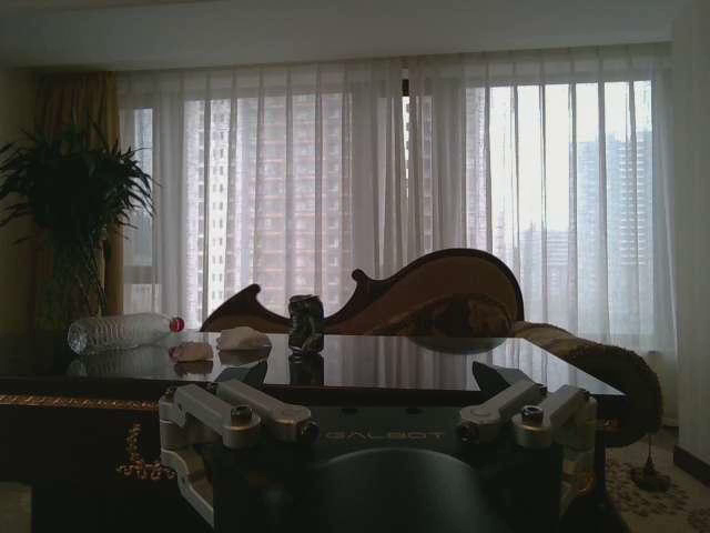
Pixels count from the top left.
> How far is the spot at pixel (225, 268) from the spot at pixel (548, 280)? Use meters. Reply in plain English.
Close to 2.06 metres.
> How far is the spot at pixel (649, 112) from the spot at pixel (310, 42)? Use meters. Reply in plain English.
Close to 2.09 metres.
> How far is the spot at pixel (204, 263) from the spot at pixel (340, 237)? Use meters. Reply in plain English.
Close to 0.92 metres.
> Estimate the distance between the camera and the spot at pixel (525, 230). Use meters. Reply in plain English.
It's 2.69 metres away.
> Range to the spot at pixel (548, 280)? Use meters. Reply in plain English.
Around 2.67 metres.
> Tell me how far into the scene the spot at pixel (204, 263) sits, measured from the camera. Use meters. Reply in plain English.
About 2.89 metres from the camera.
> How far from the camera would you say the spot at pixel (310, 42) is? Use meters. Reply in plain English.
Estimated at 2.47 metres.
